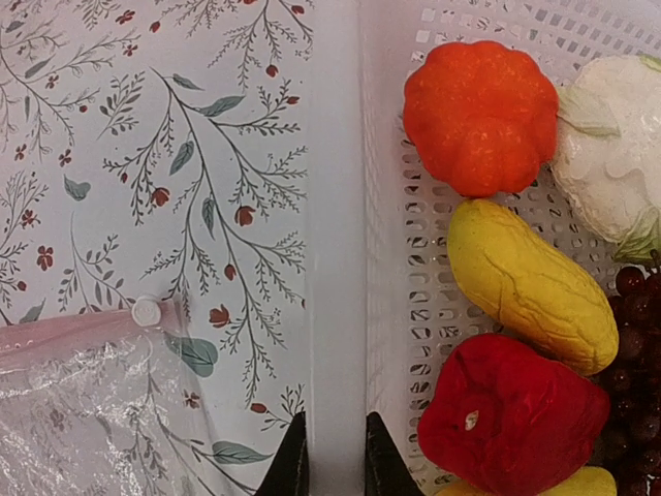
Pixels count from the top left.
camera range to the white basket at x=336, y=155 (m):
0.08
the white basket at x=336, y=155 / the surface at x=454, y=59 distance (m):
0.10
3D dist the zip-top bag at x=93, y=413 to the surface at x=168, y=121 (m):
0.19
